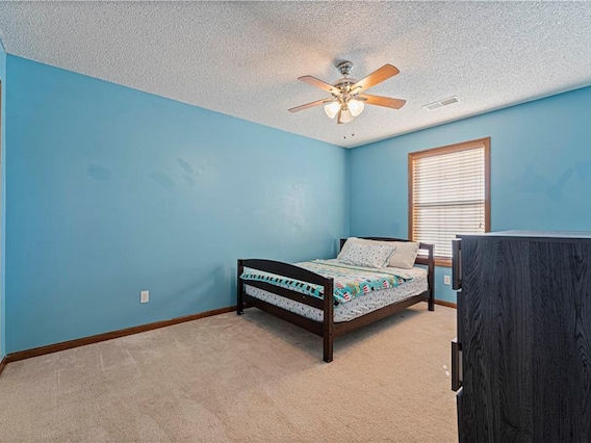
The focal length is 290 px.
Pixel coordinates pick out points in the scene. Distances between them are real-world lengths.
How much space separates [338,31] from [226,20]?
2.54 ft

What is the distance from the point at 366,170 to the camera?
4980 mm

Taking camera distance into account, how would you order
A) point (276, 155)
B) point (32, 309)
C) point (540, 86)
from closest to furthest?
point (32, 309), point (540, 86), point (276, 155)

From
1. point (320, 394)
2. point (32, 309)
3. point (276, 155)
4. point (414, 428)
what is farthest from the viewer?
point (276, 155)

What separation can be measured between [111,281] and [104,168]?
1085 mm

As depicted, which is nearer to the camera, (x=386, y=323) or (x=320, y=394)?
(x=320, y=394)

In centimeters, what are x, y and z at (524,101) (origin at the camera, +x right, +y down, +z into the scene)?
(253, -133, 332)

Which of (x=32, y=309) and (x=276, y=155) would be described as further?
(x=276, y=155)

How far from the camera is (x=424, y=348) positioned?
269cm

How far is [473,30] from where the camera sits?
208 centimetres

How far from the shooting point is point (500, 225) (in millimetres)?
3537

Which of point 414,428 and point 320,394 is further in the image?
point 320,394

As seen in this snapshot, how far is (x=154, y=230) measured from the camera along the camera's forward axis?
10.0 feet

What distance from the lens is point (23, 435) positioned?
4.98ft

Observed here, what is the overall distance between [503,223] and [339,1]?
10.1 ft

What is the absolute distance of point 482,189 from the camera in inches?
147

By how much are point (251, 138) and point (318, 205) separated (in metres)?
1.57

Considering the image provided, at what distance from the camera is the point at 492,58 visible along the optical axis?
7.97ft

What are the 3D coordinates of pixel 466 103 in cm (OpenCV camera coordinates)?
(192, -133, 335)

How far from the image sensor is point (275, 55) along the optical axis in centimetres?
234

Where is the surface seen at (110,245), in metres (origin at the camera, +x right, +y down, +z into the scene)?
(-1.79, 0.24, 2.77)

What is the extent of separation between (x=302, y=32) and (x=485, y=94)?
2.19 m

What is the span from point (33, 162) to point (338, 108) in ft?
8.58
